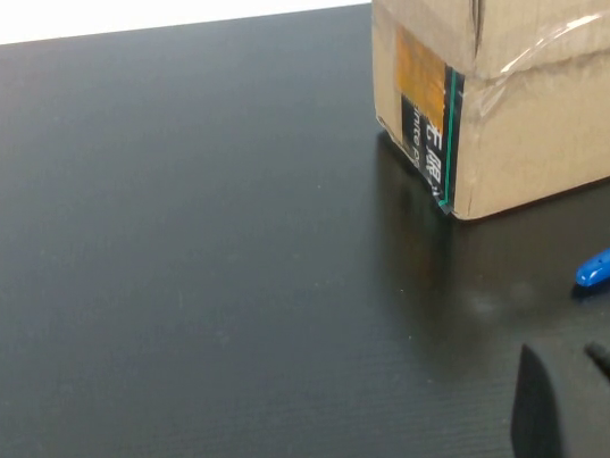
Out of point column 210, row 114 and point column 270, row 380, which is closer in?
Point column 270, row 380.
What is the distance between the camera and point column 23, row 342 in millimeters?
300 mm.
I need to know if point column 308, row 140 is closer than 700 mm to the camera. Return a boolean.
True
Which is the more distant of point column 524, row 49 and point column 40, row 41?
Point column 40, row 41.
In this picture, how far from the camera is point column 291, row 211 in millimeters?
356 mm.
